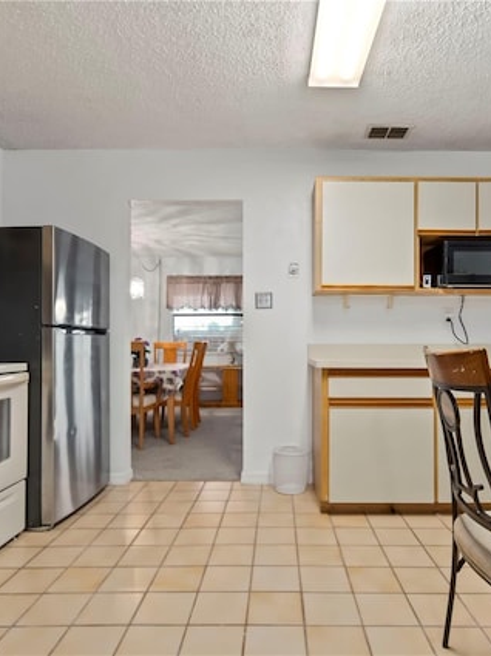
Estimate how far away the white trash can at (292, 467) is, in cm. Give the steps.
Opposite edges: (290, 445), (290, 495)
Real size ≈ 31.4 cm
Size in the image = 495 - 445 = 50 px
Focal length ≈ 490 px
Depth = focal length * real size / size in the image = 490 * 31.4 / 50 = 307.7 cm
